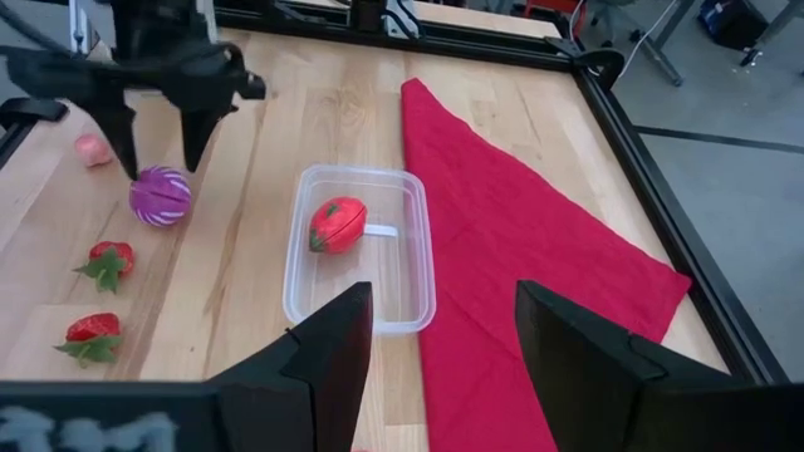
### After a left-right flip of the picture, where would the red fruit seen at x=339, y=217 sit relative to the purple-and-white striped ball: right or left?
left

### If this photo were printed on thin paper and viewed through the back against a light, would the red fruit seen at x=339, y=217 appear to the right or left of the purple-and-white striped ball?
left

